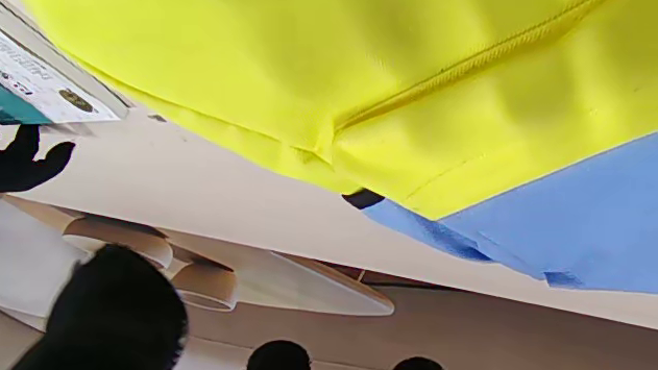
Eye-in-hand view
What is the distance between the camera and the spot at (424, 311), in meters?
0.594 meters
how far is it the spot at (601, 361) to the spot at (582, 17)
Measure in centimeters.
40.8 centimeters
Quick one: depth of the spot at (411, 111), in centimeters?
22.2 centimeters
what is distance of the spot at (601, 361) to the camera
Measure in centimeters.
47.1 centimeters
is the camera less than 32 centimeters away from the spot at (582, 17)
Yes
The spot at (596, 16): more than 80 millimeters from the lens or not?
Yes
